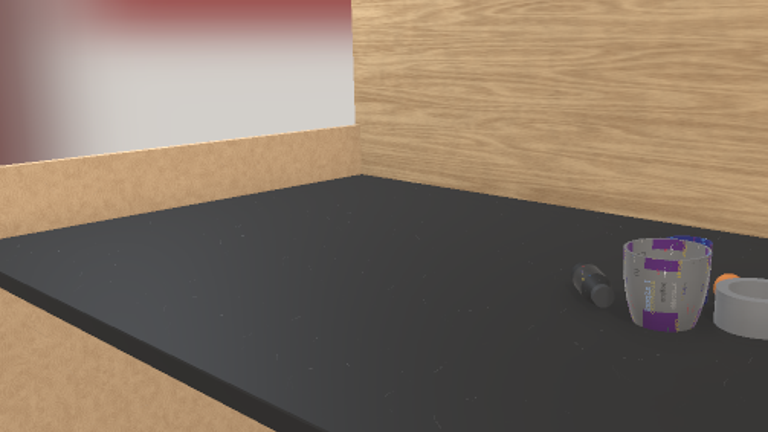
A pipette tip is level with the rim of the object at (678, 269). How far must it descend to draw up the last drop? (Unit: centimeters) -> 9.5 cm
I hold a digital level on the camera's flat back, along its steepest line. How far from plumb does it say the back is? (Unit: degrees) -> 13°
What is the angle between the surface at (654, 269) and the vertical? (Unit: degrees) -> 1°
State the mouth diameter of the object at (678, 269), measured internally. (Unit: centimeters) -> 10.5 cm
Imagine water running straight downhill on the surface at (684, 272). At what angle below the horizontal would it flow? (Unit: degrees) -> 88°
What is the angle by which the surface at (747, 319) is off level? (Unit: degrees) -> 90°
